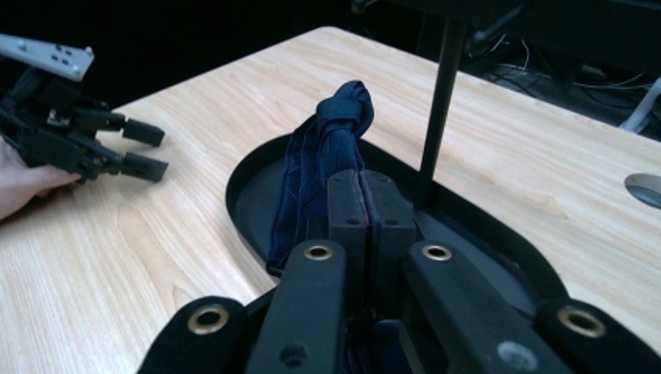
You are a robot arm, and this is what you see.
Input: Determine whether point (134,289) is positioned farther from the camera than point (600,111).
A) No
B) Yes
Output: A
Input: Where along the depth axis is point (594,50), counting from the camera?
A) 4.3 cm
B) 14.7 cm
C) 7.9 cm
D) 27.2 cm
Output: B
Input: Point (568,190) or point (555,35): which one is farther away from the camera?
A) point (568,190)
B) point (555,35)
Output: A
Input: Estimate how far from the lens point (518,194) is.
A) 31.8 cm
B) 19.1 cm
Output: A
Input: How far away from the viewer does point (639,282) sit?
A) 39.6 cm
B) 25.0 cm
Output: B
Input: How far would I have to move to get from point (555,35) to point (518,194) in a straight line?
A) 12.8 cm
B) 19.6 cm
C) 8.4 cm
Output: B
